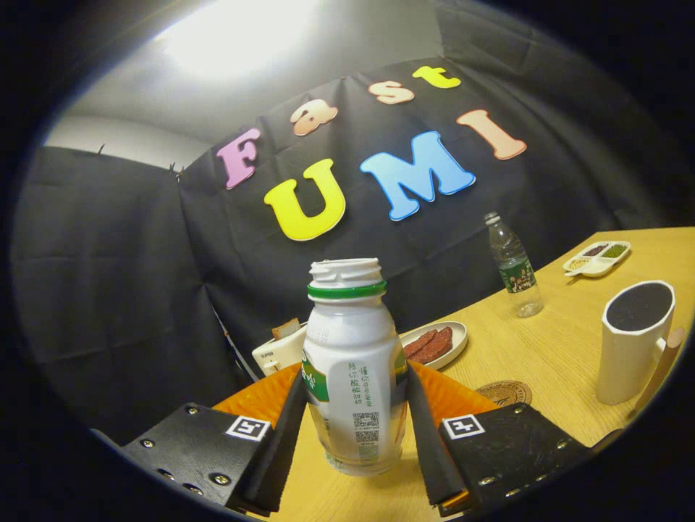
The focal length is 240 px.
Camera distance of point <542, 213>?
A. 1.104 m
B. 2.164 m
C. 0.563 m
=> C.
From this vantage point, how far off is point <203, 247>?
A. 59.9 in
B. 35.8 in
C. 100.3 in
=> B.
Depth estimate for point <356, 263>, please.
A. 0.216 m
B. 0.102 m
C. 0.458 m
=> B.
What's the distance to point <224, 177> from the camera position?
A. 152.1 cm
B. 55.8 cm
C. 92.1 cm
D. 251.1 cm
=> C.
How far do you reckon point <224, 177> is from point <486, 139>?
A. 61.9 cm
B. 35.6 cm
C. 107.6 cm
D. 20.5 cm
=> C.
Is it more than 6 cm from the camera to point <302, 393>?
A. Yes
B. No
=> A.
